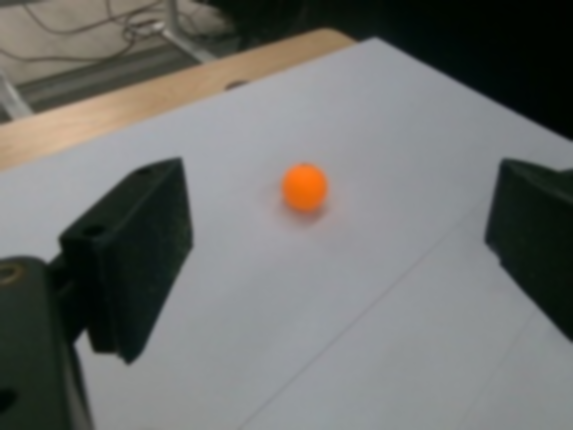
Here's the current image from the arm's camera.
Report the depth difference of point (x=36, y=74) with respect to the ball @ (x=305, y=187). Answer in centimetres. Point (x=36, y=74) is more remote from the camera than the ball @ (x=305, y=187) by 137.0 cm.
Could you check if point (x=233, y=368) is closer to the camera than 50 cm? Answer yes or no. yes
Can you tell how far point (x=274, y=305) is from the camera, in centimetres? Point (x=274, y=305) lies at roughly 28.5 cm from the camera.
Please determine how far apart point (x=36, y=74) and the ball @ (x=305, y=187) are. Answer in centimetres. A string stretched from point (x=36, y=74) to the ball @ (x=305, y=187) would measure 182.0 cm.
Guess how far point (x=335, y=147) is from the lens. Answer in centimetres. In camera coordinates, point (x=335, y=147) has a depth of 41.5 cm.
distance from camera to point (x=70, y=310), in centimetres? From the viewpoint of this photo, point (x=70, y=310) is 7.2 cm away.
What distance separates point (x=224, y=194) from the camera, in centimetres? The distance from the camera to point (x=224, y=194) is 35.7 cm.
